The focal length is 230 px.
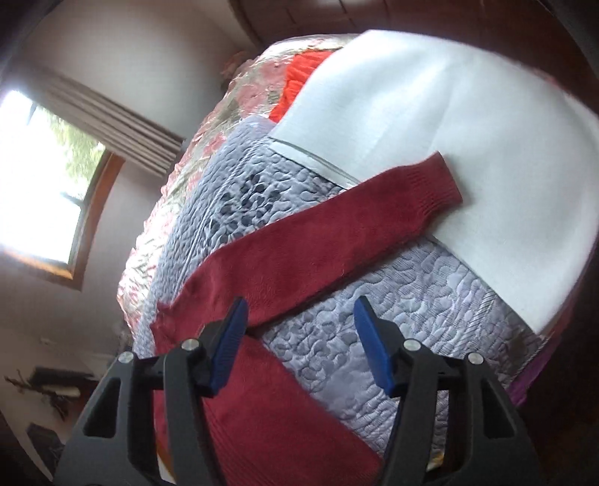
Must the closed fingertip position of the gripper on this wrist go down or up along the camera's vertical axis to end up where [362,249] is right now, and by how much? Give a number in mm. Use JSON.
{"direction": "up", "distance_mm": 31}

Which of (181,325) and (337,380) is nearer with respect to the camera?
(337,380)

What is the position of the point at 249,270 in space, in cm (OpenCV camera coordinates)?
(-8.5, 4.1, 37.1)

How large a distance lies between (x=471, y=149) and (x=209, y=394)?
0.36m

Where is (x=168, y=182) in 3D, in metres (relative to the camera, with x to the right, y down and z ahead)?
(-0.794, -0.378, 1.178)

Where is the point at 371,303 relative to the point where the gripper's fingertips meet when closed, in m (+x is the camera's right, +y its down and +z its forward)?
(0.089, 0.038, 0.153)

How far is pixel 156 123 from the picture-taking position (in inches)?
48.01

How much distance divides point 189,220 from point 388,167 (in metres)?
0.41

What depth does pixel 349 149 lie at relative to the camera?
1.157 feet

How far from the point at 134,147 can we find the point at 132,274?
2.909 ft

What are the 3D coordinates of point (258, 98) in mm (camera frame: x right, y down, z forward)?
(-187, -645, 844)

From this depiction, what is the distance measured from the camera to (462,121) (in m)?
0.23

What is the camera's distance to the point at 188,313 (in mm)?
449

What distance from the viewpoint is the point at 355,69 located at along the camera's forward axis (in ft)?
1.11

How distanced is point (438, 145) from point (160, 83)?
70.74 inches

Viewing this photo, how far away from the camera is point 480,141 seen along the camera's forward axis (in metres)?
0.22

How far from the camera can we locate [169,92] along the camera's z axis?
1.20 metres

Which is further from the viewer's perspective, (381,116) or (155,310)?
(155,310)

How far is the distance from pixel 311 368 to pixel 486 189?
341mm

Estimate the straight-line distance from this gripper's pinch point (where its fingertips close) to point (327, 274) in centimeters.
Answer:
18.8

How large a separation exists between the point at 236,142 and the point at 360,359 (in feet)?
1.50

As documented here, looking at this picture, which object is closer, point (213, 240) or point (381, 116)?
point (381, 116)

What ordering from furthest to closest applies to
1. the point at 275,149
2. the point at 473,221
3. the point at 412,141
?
the point at 275,149 > the point at 412,141 > the point at 473,221

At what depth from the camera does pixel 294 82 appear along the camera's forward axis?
2.076 feet

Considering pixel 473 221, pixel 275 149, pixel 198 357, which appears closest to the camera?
pixel 198 357

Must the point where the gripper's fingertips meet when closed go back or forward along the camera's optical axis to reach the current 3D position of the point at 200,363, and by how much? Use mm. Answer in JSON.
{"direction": "back", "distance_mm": 57}

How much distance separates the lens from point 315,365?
290 mm
